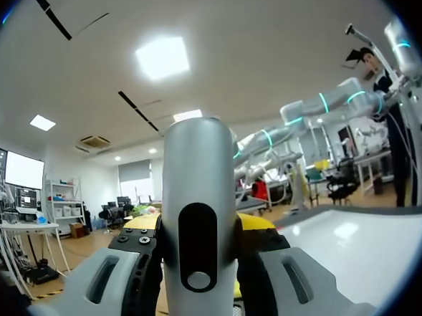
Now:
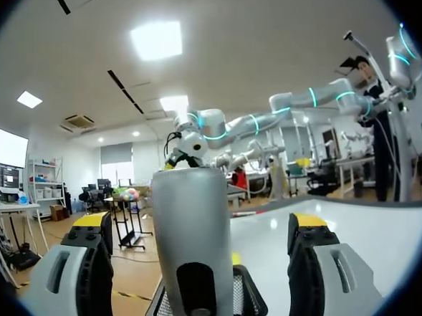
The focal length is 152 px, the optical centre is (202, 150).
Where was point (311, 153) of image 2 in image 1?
[328, 154]
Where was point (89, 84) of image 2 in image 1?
[101, 106]
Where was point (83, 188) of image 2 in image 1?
[103, 206]
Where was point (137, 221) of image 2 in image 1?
hidden
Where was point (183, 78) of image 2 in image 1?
[194, 93]
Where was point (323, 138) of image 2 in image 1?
[339, 137]
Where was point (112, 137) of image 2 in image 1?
[128, 155]
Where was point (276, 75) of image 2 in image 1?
[285, 79]
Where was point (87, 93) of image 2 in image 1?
[99, 115]
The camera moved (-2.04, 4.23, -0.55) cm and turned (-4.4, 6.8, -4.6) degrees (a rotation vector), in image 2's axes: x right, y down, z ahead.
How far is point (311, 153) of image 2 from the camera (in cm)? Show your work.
In image 1: (328, 154)
Lens distortion: too large to triangulate
Depth by eye ~ 418.8 cm
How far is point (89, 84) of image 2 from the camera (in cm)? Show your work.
In image 1: (101, 106)
Lens distortion: too large to triangulate
Depth by eye ~ 193.4 cm
